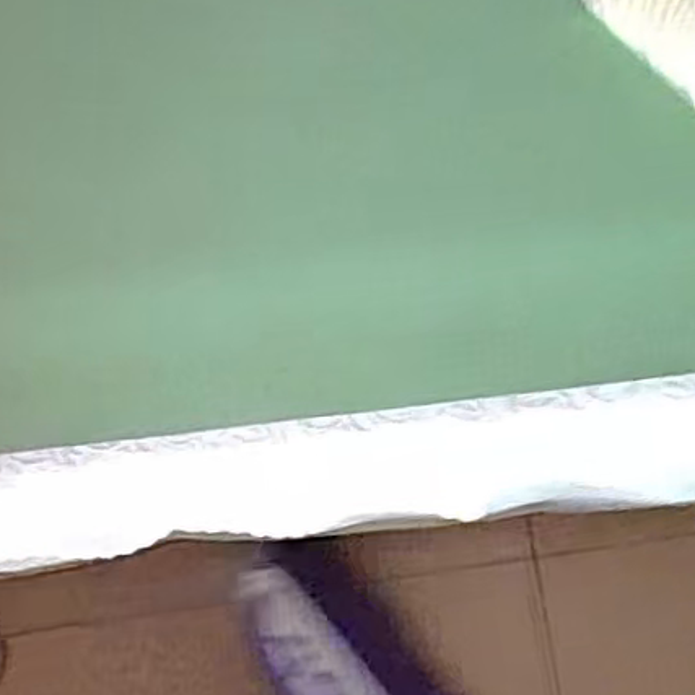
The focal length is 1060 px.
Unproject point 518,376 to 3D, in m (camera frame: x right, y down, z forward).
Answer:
(0.097, 0.017, 0.592)

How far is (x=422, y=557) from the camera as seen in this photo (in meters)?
1.017

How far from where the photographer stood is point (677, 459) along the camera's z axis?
66.2 centimetres

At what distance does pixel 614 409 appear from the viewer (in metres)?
0.596

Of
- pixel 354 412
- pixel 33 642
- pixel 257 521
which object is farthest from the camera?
pixel 33 642

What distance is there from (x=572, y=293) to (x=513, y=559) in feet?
1.537

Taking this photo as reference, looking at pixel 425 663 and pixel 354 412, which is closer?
pixel 354 412

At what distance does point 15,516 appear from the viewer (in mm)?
629

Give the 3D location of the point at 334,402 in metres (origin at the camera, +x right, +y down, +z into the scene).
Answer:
(-0.007, 0.031, 0.595)

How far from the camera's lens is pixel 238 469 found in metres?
0.610

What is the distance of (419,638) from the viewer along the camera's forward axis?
0.914 metres

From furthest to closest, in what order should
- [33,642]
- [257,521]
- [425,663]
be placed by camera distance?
[33,642], [425,663], [257,521]

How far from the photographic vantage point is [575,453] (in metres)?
0.634

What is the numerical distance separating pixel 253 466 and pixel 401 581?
1.485 feet

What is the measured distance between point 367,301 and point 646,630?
0.554 metres

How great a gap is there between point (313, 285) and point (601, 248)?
171 millimetres

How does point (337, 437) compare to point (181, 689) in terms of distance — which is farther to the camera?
point (181, 689)

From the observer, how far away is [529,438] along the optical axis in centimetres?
61.0

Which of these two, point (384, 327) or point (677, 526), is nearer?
point (384, 327)

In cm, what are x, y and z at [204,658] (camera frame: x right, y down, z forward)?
(-13.5, 29.4, 100.4)

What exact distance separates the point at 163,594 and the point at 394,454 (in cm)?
47.8

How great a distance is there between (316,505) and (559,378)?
0.175 meters

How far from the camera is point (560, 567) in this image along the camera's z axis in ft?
3.304
